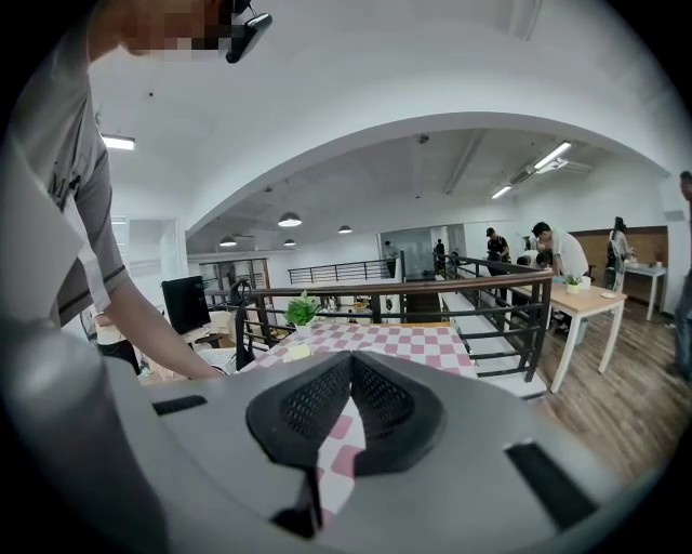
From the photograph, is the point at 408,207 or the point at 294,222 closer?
the point at 294,222

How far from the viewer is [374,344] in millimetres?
810

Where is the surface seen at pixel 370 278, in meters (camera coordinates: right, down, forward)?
(0.884, 0.232, 7.197)

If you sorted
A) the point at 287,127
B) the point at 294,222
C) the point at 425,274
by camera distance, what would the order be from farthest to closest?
the point at 425,274 → the point at 294,222 → the point at 287,127

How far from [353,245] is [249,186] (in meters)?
5.89

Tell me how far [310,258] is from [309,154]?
6965 mm

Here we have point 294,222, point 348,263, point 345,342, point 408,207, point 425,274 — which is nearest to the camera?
point 345,342

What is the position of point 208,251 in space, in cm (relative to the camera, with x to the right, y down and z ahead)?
(-500.9, -76.9, 466.7)

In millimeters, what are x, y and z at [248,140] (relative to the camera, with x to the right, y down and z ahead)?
(-1226, -1599, 1444)

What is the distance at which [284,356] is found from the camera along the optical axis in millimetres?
748

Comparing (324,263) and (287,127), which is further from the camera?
(324,263)

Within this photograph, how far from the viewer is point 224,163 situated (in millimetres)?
1661

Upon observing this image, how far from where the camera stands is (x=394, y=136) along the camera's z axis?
1042 mm

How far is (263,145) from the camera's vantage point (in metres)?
1.35

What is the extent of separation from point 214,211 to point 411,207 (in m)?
6.14

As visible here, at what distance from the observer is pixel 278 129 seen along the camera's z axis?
1258 millimetres

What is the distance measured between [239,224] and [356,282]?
5468 millimetres

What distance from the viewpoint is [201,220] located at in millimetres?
2008

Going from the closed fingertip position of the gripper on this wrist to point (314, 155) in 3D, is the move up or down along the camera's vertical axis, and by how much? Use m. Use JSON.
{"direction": "up", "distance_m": 1.070}

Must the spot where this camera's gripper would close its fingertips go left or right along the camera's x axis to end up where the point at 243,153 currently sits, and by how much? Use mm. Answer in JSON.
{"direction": "left", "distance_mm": 1263}

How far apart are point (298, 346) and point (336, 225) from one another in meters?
6.70

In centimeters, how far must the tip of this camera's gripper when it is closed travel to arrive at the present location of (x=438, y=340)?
84.0

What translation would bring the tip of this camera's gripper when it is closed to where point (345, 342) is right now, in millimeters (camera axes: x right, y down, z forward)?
(-21, 332, 764)

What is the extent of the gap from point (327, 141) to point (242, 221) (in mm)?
6117

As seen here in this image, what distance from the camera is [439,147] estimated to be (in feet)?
9.40

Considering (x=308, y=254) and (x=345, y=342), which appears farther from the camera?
(x=308, y=254)

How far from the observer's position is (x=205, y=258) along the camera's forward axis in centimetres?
470.3
